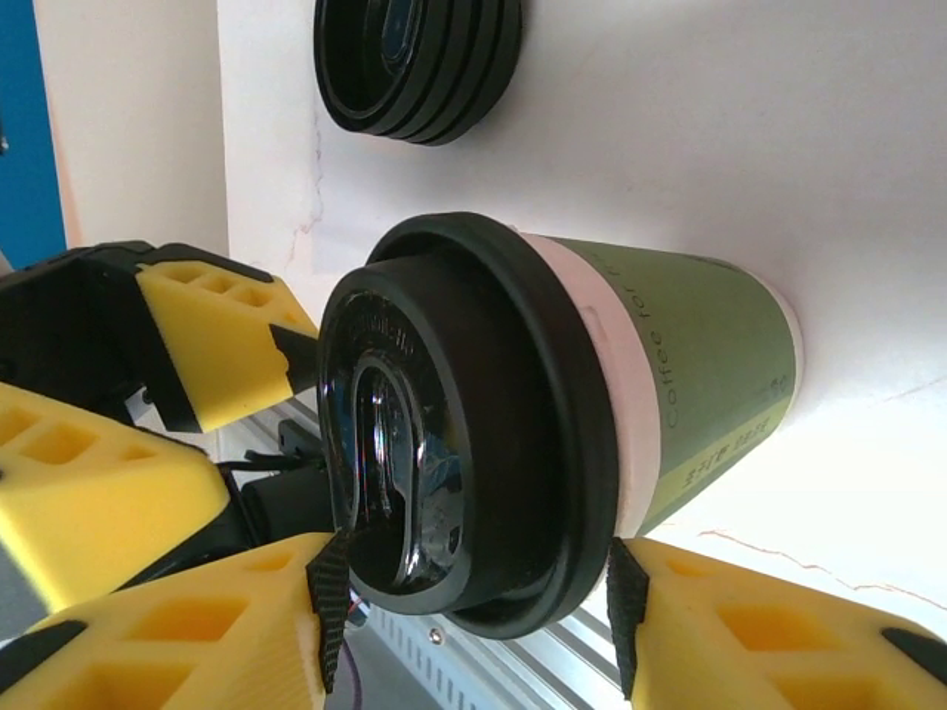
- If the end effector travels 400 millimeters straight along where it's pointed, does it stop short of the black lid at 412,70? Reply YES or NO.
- NO
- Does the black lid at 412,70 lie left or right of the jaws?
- Going by the photo, left.
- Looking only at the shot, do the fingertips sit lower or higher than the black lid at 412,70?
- The fingertips are lower in the shot.
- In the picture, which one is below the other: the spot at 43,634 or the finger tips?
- The spot at 43,634 appears below the finger tips in the picture.
